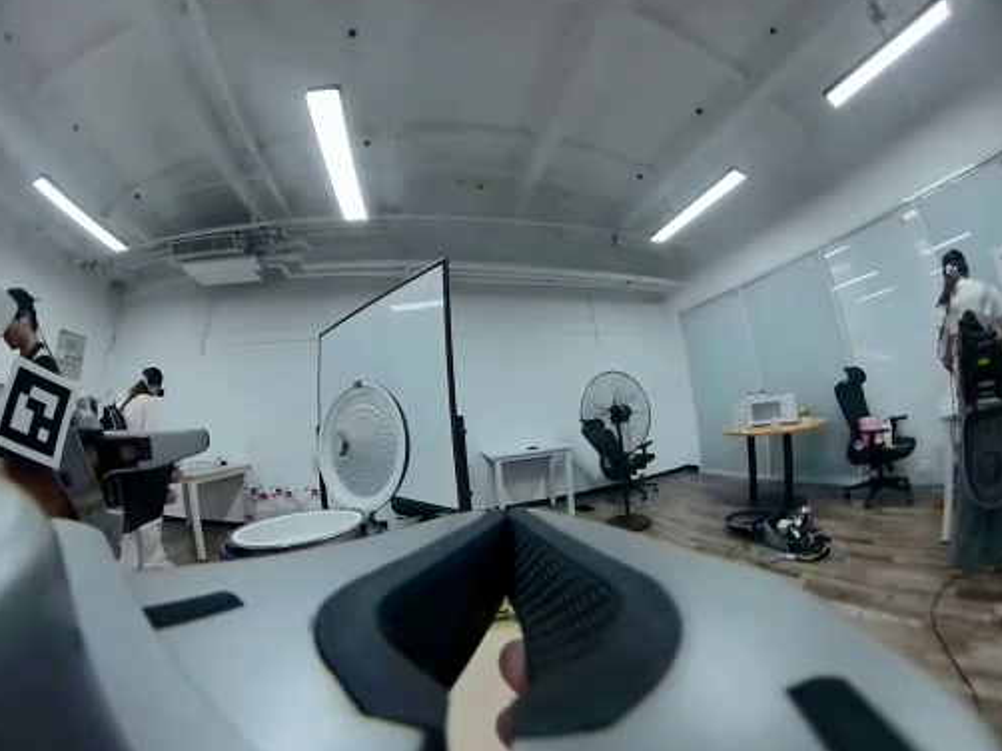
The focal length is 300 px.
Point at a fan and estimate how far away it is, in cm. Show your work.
Position in the image: (615, 398)
Endpoints: (589, 386), (647, 428)
Apparent size = sqrt((647 - 589)**2 + (428 - 386)**2) = 72 px
Actual size ~ 64.4 cm
Depth = focal length * actual size / apparent size = 300 * 64.4 / 72 = 268.3 cm
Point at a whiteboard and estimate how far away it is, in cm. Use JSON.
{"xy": [394, 340], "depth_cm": 117.2}
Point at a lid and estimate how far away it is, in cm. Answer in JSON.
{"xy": [364, 444], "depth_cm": 55.6}
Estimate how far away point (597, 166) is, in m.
2.945
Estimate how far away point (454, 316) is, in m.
3.465
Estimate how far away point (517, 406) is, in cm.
341.7
